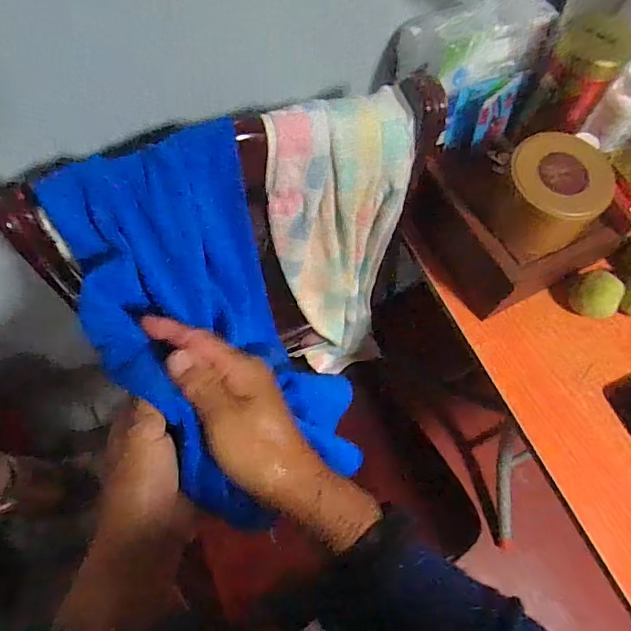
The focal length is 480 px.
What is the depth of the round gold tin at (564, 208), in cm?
50.8
